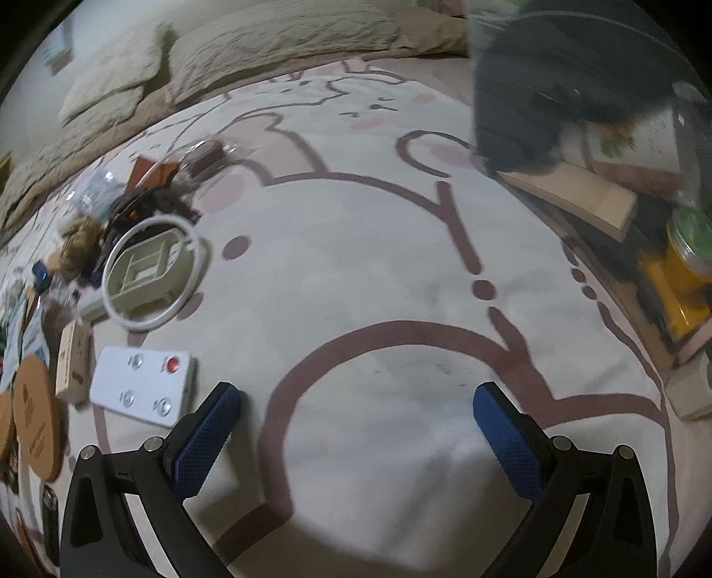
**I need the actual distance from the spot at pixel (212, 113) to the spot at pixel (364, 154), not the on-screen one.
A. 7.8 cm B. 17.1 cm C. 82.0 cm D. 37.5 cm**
D

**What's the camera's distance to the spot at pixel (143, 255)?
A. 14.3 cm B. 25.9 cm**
A

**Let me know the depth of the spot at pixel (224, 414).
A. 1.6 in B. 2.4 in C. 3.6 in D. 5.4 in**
C

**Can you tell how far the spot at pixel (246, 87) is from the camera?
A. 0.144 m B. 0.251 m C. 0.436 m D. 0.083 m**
C

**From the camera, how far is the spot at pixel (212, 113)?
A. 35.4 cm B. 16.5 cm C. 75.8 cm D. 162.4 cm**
A

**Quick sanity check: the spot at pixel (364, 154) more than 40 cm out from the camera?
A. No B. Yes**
A

